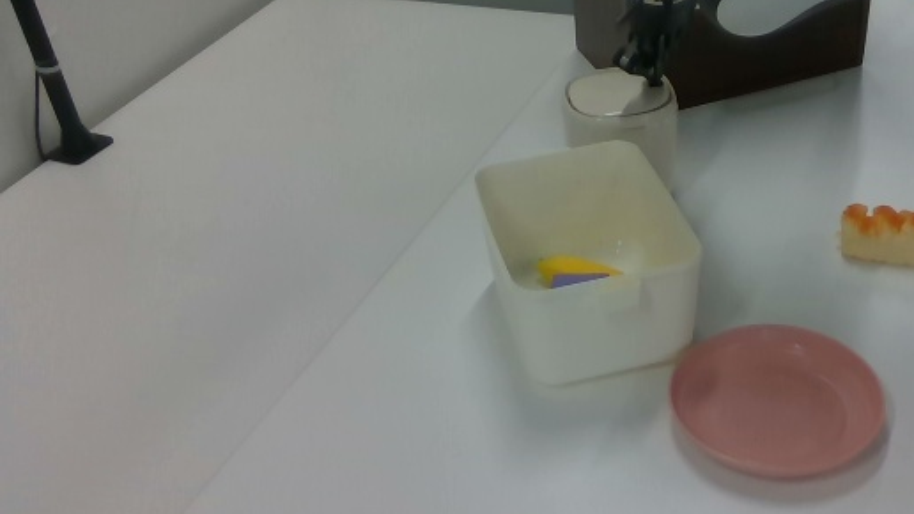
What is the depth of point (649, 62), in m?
1.222
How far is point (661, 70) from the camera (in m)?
1.258
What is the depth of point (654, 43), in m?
1.185
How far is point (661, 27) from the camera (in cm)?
113.5
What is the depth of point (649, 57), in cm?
122.6
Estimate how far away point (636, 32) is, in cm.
115.6
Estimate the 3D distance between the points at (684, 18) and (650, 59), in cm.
9.5
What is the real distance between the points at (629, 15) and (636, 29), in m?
0.017
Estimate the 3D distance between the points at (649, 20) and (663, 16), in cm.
1.6
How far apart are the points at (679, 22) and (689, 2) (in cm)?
2.3
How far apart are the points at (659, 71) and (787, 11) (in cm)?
32.3
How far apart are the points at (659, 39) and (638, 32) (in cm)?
3.1
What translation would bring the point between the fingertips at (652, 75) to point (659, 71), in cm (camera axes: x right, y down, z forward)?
0.7, -0.2, -1.3
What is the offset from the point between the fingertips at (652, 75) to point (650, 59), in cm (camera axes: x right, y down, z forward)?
-0.6, -0.9, -5.2
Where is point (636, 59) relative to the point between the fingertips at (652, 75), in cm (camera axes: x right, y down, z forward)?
-2.5, -0.1, -9.4
